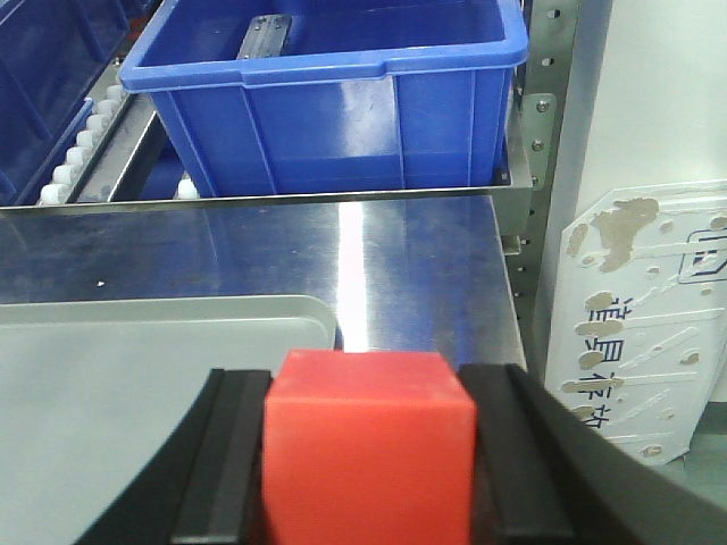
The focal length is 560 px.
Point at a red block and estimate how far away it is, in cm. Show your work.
Position in the image: (366, 443)
Opposite edges: (262, 447), (475, 447)
Size in pixels = 475 - 262 = 213 px
True size ≈ 3.4 cm
Depth = focal length × true size / size in pixels = 560 × 3.4 / 213 = 8.9 cm
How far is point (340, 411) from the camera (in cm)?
8.8
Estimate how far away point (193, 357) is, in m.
0.412
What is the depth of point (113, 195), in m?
0.627
